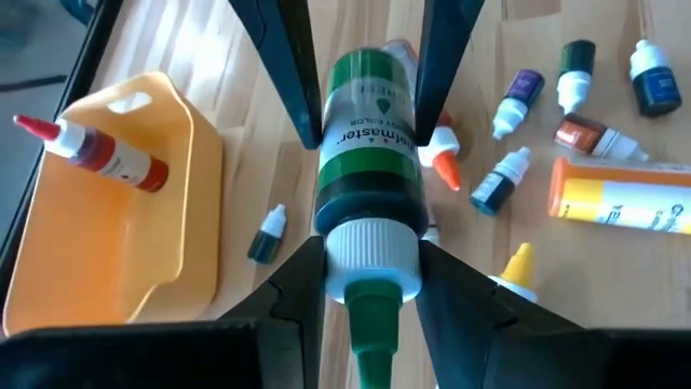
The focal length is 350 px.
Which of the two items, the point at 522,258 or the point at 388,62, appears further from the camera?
the point at 522,258

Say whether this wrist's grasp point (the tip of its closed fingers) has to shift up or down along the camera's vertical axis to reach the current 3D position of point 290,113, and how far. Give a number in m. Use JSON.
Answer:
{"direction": "up", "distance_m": 0.047}

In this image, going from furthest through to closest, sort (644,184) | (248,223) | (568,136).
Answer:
(248,223) > (568,136) > (644,184)

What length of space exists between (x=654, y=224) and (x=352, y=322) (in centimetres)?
18.0

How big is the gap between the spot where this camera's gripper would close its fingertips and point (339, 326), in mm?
153

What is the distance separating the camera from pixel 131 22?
483mm

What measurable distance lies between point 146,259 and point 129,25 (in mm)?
356

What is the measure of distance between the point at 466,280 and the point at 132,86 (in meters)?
0.321

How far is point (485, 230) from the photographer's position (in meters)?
0.227

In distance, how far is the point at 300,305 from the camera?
6.7cm

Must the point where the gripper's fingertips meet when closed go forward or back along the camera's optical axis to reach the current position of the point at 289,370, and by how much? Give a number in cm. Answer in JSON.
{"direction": "back", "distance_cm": 5.3}

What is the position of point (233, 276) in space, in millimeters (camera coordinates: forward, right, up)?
(290, -95, -64)

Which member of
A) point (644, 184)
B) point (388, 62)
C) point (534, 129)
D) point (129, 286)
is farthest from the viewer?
point (129, 286)

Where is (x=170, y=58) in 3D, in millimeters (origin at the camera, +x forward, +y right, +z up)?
(421, -216, 170)

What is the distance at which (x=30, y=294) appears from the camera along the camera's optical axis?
0.957ft

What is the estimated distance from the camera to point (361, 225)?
3.70 inches

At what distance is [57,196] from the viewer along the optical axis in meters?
0.313

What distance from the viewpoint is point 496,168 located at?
0.222 m

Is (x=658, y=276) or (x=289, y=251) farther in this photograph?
(x=289, y=251)

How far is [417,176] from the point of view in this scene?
0.107m

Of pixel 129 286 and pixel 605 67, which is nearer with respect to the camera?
pixel 605 67

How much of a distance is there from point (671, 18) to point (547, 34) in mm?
69

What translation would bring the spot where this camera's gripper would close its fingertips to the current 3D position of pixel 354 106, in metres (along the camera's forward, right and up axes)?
(0.008, -0.008, 0.050)

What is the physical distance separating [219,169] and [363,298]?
0.273m

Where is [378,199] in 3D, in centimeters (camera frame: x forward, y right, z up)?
(9.7, 0.8, 0.0)

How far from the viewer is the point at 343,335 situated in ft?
0.792
